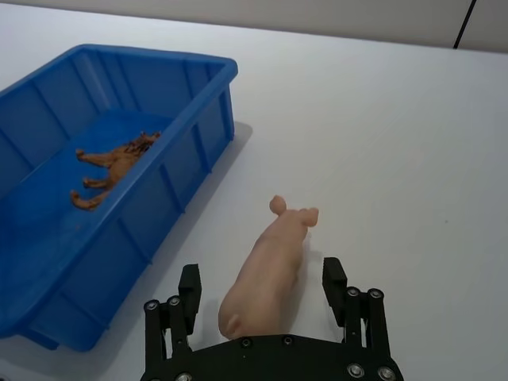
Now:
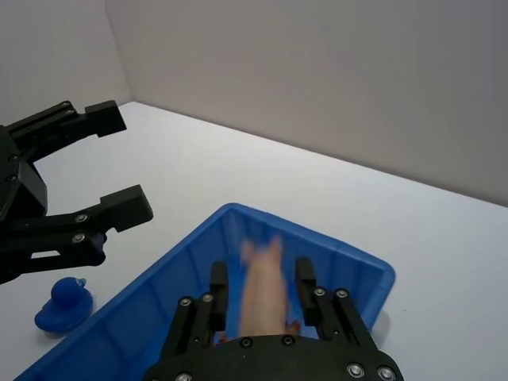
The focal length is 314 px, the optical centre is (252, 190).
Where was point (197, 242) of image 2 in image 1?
[44, 79]
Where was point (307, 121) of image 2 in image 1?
out of view
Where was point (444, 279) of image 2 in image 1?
[300, 93]
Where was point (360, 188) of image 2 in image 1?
[233, 42]
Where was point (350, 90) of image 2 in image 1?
out of view
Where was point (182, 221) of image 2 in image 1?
hidden
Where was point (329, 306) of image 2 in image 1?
on the gripper
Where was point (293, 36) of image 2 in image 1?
out of view
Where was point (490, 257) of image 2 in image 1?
[340, 73]
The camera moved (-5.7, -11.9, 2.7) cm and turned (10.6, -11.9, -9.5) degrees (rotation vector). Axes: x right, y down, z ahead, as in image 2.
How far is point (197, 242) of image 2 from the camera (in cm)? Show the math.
In image 1: (44, 79)
Lens distortion: small
Without the rotation = (44, 79) rotated by (-10.6, 11.9, 9.5) degrees = (148, 126)
Parallax in y = 126 - 242 = -116 px
Pixels from centre = 126 - 190 = -64 px
Depth = (focal length * move down - pixels from centre * move ahead) / parallax = (314 * (-11.9) - (-64) * 2.7) / (-116) = (-3736.6 - (-172.8)) / (-116) = -3563.8 / (-116) = 30.7 cm
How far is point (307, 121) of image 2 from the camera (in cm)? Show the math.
In image 1: out of view, so can't triangulate
Depth by eye: about 52.0 cm
